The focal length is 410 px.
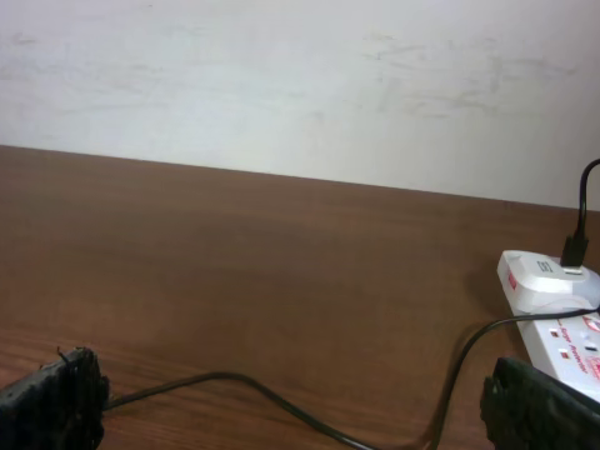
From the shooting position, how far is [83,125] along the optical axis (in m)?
0.66

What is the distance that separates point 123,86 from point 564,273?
61.5 centimetres

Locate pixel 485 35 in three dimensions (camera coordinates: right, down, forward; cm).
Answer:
(23.1, -23.6, 50.2)

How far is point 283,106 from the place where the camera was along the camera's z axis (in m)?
0.59

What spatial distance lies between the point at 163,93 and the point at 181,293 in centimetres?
35.8

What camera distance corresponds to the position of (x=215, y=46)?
0.56m

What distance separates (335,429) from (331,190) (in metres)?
0.38

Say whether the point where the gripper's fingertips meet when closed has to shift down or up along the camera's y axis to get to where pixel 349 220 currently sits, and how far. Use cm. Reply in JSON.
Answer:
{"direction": "up", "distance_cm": 4.0}

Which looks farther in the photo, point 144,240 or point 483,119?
point 483,119

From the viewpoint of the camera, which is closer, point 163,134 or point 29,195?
point 29,195

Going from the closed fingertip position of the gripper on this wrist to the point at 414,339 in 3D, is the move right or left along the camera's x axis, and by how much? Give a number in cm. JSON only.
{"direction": "right", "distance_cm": 9.7}

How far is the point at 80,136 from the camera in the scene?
66.5 centimetres

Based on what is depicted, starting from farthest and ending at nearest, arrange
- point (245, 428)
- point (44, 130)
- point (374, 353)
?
point (44, 130) → point (374, 353) → point (245, 428)

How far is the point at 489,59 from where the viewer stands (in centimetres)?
51.3

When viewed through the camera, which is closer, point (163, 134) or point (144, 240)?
point (144, 240)

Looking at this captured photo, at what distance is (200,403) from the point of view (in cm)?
28.0

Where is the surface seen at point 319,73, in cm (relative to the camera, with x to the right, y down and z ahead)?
(2.7, -20.9, 55.7)

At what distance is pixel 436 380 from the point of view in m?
0.31

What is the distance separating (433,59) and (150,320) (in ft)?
1.51

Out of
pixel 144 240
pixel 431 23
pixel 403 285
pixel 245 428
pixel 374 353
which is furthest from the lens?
pixel 431 23

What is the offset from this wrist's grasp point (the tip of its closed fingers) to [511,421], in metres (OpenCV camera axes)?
(0.045, 0.007, -0.010)

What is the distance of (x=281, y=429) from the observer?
10.46 inches

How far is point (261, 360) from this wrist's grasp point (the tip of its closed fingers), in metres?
0.23

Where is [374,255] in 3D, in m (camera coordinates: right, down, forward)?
(0.083, 0.034, 0.454)

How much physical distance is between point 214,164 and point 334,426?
47.3 centimetres

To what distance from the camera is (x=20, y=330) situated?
1.081ft

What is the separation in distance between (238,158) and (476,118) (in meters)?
0.35
